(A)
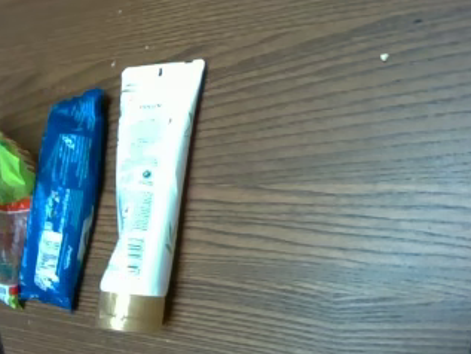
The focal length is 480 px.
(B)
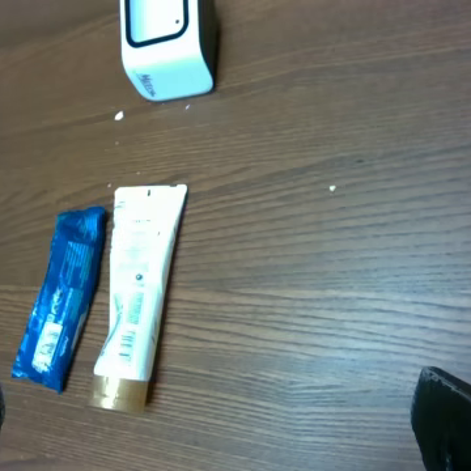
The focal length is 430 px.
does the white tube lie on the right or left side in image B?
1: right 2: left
2
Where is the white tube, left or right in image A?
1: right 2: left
2
